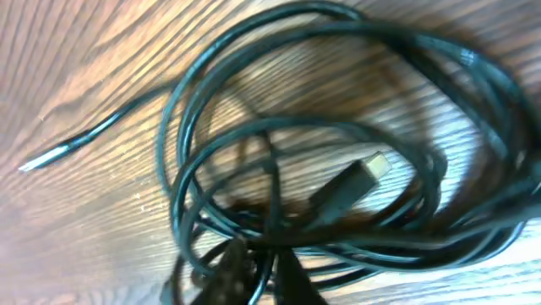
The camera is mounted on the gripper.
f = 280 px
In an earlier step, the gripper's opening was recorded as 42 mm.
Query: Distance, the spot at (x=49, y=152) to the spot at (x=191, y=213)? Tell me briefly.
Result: The distance from the spot at (x=49, y=152) to the spot at (x=191, y=213) is 0.141 m.
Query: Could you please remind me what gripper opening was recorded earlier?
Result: It was 42 mm.
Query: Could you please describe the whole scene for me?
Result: A dark cable lies in a loose, tangled coil on a brown wood-grain surface. A black connector with a metallic tip sits among the loops, and a thin end with a pale tip sticks out to the left. The image is somewhat blurry, and there is a dark, out-of-focus shape at the bottom edge.
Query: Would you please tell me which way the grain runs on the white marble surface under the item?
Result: The surface is actually brown with a wood grain, not white marble.
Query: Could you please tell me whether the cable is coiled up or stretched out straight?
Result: The cable is loosely coiled in overlapping loops.
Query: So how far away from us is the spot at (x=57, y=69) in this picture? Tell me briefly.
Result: The camera sees the spot at (x=57, y=69) at a depth of 0.166 m.
